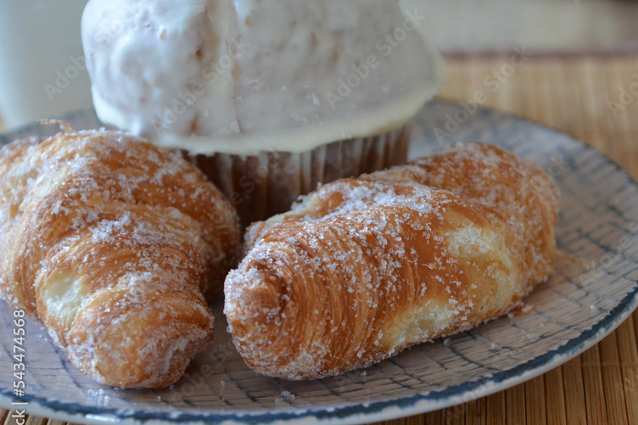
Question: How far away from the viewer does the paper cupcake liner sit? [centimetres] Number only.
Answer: 36.0

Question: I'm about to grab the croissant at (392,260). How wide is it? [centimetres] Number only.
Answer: 4.6

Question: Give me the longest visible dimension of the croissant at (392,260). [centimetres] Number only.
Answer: 9.3

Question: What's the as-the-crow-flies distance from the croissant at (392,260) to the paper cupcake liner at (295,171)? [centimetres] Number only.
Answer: 6.9

